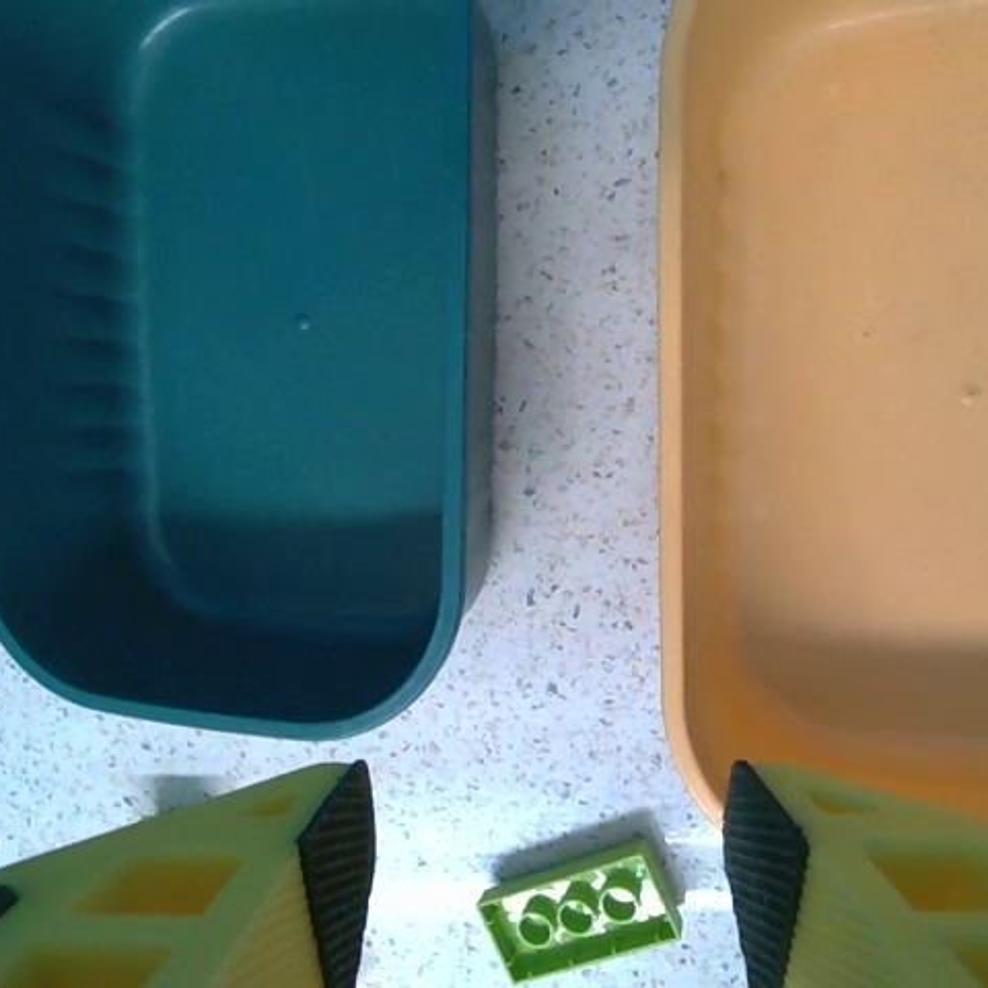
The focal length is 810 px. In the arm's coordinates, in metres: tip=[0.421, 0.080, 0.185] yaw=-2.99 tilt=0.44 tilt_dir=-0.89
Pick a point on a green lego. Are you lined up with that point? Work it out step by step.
Green lego: at (600, 906)
Going straight down, the gripper lands at: (648, 611)
Gap right in the image ~ -0.024 m
Gap up in the image ~ -0.118 m
Image right, in the arm's axes = (cos(yaw), sin(yaw)) = (cos(-2.99), sin(-2.99)) = (-0.989, -0.151)
Image up, in the arm's axes = (-sin(yaw), cos(yaw)) = (0.151, -0.989)
Move = gap right * image right + gap up * image up = -0.024 * (-0.989, -0.151) + (-0.118) * (0.151, -0.989) = (0.006, 0.120) m
New position = tip + move = (0.421, 0.080) + (0.006, 0.120) = (0.427, 0.200) m
Length of the move = sqrt(0.006**2 + 0.120**2) = 0.120 m
Lined up (within 0.02 m)? 0.120 >= 0.02, so no
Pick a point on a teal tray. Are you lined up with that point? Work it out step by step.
Teal tray: at (219, 206)
Going straight down, the gripper lands at: (648, 611)
Gap right in the image ~ -0.156 m
Gap up in the image ~ 0.126 m
Image right, in the arm's axes = (cos(yaw), sin(yaw)) = (cos(-2.99), sin(-2.99)) = (-0.989, -0.151)
Image up, in the arm's axes = (-sin(yaw), cos(yaw)) = (0.151, -0.989)
Move = gap right * image right + gap up * image up = -0.156 * (-0.989, -0.151) + 0.126 * (0.151, -0.989) = (0.173, -0.101) m
New position = tip + move = (0.421, 0.080) + (0.173, -0.101) = (0.594, -0.021) m
Length of the move = sqrt(0.173**2 + (-0.101)**2) = 0.200 m
Lined up (within 0.02 m)? 0.200 >= 0.02, so no
